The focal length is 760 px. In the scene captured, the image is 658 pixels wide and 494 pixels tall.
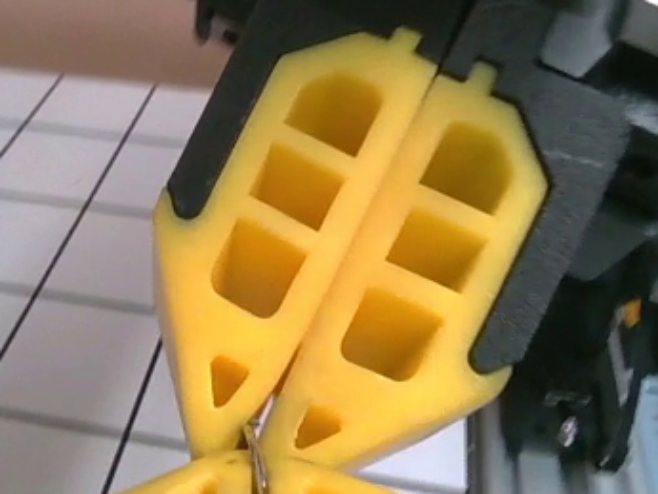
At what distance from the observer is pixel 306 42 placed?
10.3 centimetres

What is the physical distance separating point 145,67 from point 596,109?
0.746m

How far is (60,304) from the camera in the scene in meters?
0.515

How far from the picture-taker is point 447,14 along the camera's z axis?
10.7 centimetres

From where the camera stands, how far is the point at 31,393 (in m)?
0.458

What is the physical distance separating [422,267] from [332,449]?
28mm

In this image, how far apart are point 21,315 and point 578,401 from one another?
36.6 centimetres

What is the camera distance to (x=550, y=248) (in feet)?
0.335

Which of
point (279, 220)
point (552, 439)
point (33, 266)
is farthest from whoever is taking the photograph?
point (33, 266)

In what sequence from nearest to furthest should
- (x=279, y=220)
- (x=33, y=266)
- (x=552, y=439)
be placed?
(x=279, y=220), (x=552, y=439), (x=33, y=266)

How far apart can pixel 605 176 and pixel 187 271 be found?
0.186 feet

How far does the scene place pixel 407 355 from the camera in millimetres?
106

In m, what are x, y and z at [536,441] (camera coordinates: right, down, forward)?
(0.121, 0.114, 0.462)

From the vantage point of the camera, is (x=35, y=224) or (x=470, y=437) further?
(x=35, y=224)

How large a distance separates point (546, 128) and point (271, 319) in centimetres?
4.4

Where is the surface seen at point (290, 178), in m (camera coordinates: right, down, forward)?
(-0.005, -0.009, 0.104)

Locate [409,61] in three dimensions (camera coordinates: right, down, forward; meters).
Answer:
(0.011, -0.025, 0.104)

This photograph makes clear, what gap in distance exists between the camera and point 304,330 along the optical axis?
9.8 centimetres

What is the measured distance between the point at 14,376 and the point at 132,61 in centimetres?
42.9

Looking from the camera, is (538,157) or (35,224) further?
(35,224)

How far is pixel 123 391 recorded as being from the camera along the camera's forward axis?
465mm

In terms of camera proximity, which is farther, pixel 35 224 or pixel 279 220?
pixel 35 224

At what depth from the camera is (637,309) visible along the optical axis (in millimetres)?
558
